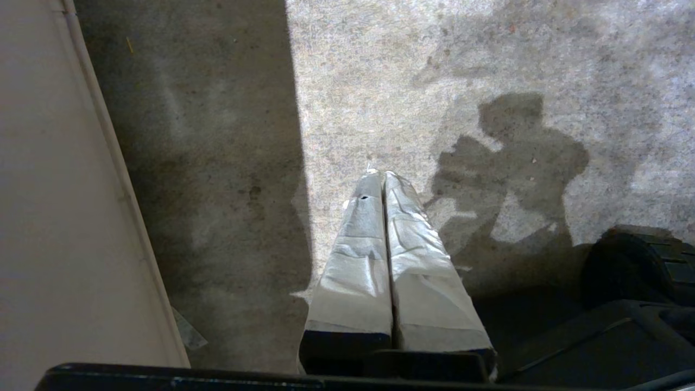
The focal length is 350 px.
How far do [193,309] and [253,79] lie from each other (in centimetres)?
36.6

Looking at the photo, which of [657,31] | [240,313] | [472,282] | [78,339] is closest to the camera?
[78,339]

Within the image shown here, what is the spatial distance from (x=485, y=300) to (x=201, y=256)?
408 millimetres

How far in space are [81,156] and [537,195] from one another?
1.546 ft

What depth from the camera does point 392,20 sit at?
0.38 m

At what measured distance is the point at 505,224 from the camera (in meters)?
0.46

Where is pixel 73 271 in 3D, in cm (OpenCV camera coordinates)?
(-18.6, 4.8, 23.7)

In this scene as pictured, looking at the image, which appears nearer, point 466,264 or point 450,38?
point 450,38

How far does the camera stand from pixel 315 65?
1.307 feet

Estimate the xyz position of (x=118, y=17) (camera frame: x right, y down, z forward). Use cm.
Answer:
(-25.6, -20.5, 39.0)

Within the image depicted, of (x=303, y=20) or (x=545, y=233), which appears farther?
(x=545, y=233)

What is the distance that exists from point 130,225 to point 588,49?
1.607ft

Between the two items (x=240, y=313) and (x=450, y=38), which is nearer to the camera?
(x=450, y=38)

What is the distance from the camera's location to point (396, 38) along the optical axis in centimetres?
38.3

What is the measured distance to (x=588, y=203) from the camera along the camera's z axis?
0.44 m

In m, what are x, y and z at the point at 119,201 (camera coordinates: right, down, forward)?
(-0.193, 0.000, 0.295)

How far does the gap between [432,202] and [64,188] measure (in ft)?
1.22

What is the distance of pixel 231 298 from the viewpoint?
0.53 meters

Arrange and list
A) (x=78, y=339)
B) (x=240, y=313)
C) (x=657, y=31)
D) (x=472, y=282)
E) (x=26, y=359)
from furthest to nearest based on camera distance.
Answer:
1. (x=240, y=313)
2. (x=472, y=282)
3. (x=657, y=31)
4. (x=78, y=339)
5. (x=26, y=359)

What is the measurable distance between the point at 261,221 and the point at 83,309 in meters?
0.25

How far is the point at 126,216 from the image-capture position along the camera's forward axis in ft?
1.00

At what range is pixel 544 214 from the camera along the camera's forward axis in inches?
17.73

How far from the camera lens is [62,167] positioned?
0.766 feet
